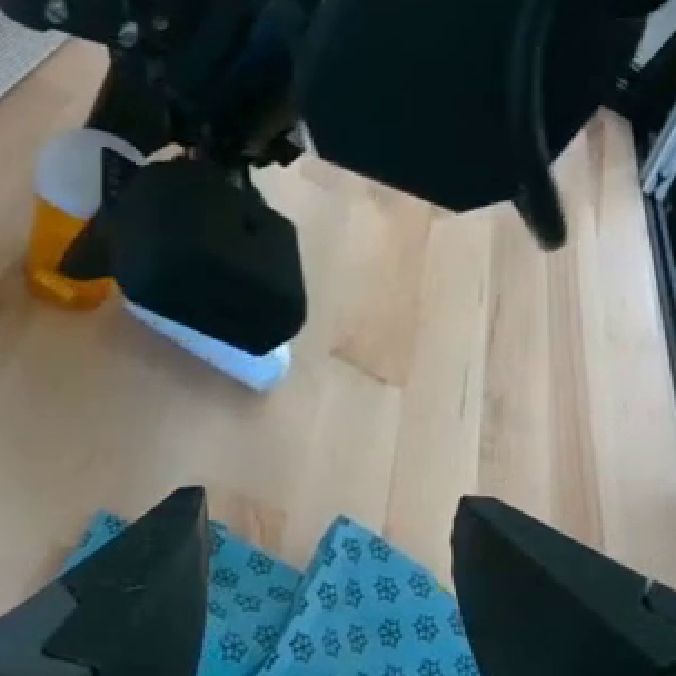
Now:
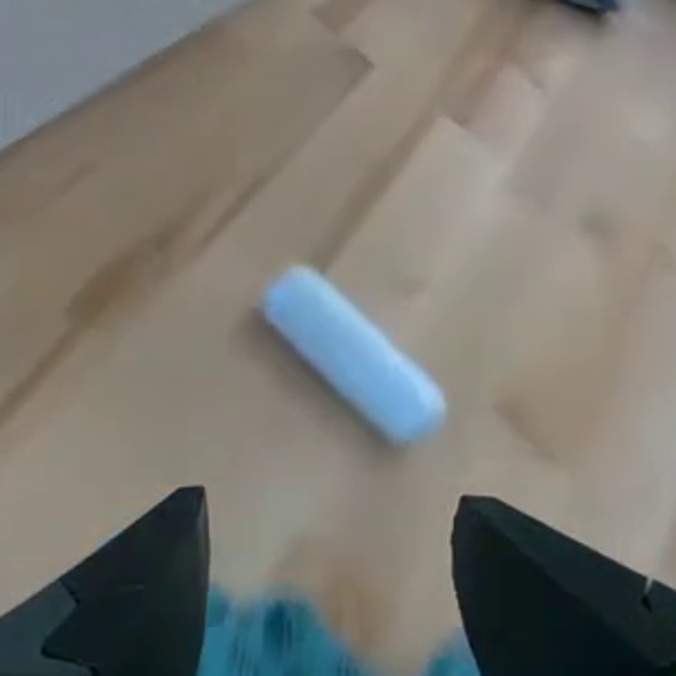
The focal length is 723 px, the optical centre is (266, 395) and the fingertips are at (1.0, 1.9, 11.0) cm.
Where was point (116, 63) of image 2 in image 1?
out of view
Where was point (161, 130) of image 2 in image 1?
[2, 176]
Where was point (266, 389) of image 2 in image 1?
[136, 370]
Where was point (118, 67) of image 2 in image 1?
out of view
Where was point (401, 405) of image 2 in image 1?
[261, 366]
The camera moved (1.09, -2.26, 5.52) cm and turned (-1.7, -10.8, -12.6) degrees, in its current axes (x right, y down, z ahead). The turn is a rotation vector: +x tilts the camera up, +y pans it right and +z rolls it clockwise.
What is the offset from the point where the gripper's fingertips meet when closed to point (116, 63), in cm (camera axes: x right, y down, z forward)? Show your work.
Match in image 1: out of view, so can't triangulate
Depth ≈ 29.4 cm
Right of the camera = (x − centre x) × depth ÷ focal length = (116 − 266) × 29.4 ÷ 723 = -6.1 cm
Down from the camera = (y − centre y) × depth ÷ focal length = (63 − 395) × 29.4 ÷ 723 = -13.5 cm
Offset = (right, down, depth) − fingertips = (-6.1, -13.5, 29.4) − (1.0, 1.9, 11.0) = (-7.1, -15.4, 18.4) cm
Between the fingers? no
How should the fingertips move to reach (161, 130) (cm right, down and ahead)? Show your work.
Match in image 1: (2, 176)
Lens distortion: small
Without the rotation = (2, 176) rotated by (1.7, 10.8, 12.6) degrees = (199, 126)
Shift in x = 199 − 161 = 38 px
Pixels from centre = 199 − 266 = -67 px
Depth = (focal length × move right − pixels from centre × move ahead) ÷ shift = (723 × 1.09 − (-67) × 5.52) ÷ 38 = (788.07 − (-369.84)) ÷ 38 = 1157.91 ÷ 38 = 30.5 cm
Right of the camera = (x − centre x) × depth ÷ focal length = (161 − 266) × 30.5 ÷ 723 = -4.4 cm
Down from the camera = (y − centre y) × depth ÷ focal length = (130 − 395) × 30.5 ÷ 723 = -11.2 cm
Offset = (right, down, depth) − fingertips = (-4.4, -11.2, 30.5) − (1.0, 1.9, 11.0) = (-5.4, -13.1, 19.5) cm
Between the fingers? no
